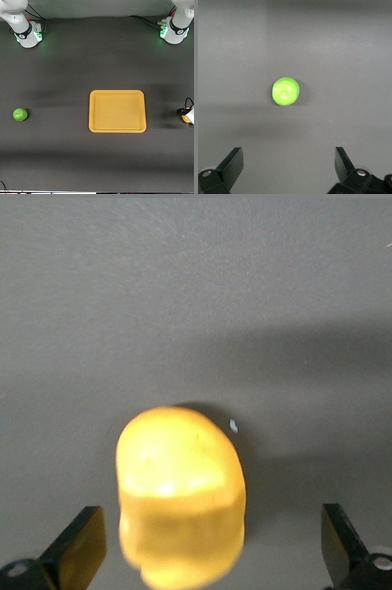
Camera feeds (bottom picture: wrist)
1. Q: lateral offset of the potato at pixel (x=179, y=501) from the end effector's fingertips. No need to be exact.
left by 15 mm
